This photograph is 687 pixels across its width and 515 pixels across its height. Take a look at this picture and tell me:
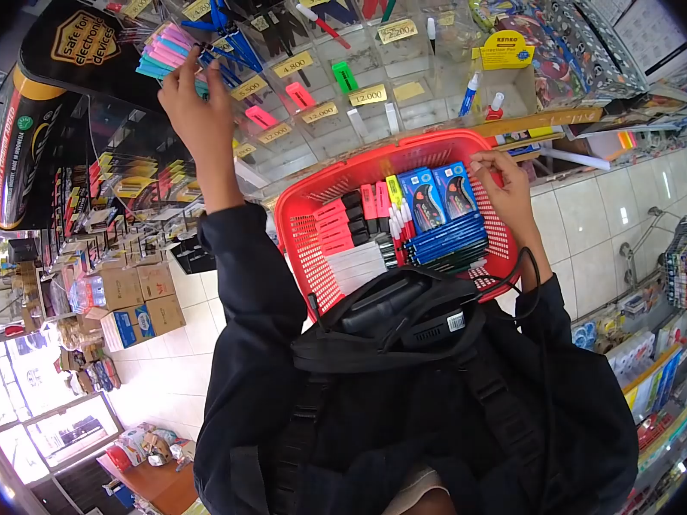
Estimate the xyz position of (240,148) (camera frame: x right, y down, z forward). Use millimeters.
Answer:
(-162, -171, 370)

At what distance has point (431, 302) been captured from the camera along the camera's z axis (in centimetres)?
25.4

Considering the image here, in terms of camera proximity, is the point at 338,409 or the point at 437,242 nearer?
the point at 338,409

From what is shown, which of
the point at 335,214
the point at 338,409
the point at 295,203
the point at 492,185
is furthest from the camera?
the point at 335,214

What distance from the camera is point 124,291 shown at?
1276 mm

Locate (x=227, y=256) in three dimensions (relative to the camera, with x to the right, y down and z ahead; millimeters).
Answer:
(-143, -2, 306)

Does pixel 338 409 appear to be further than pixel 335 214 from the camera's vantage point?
No

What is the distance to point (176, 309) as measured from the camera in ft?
5.667

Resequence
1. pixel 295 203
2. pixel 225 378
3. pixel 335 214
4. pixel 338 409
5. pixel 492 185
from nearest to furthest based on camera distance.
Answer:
pixel 338 409 → pixel 225 378 → pixel 492 185 → pixel 295 203 → pixel 335 214

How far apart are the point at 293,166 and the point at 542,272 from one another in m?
0.473

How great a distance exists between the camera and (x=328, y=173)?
42.4cm

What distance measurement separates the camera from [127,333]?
124.2 cm

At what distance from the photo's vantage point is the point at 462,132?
0.372 meters

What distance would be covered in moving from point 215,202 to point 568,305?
1.612 meters

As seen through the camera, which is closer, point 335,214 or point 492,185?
point 492,185

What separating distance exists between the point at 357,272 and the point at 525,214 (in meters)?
0.360

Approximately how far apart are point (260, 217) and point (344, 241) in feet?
0.751

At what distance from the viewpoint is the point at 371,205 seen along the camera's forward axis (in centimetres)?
54.1

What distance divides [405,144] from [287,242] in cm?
26.0

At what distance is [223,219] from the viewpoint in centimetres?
29.7

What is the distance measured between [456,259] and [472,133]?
0.252m

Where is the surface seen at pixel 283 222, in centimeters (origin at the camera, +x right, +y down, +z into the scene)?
(-10.5, -6.1, 45.8)

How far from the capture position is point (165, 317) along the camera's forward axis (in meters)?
1.605
